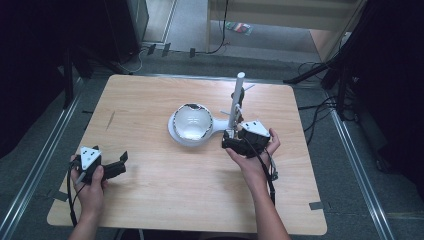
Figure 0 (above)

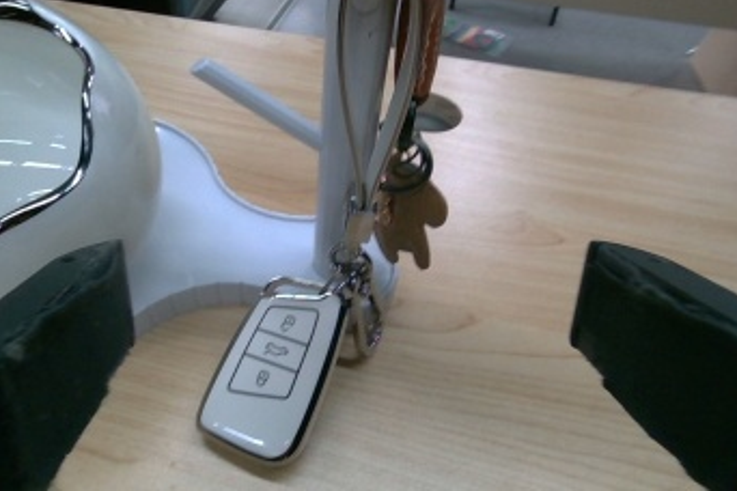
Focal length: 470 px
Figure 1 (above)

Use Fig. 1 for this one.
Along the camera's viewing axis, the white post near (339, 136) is 156 mm out.
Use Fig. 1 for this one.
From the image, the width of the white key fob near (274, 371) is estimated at 38 mm.
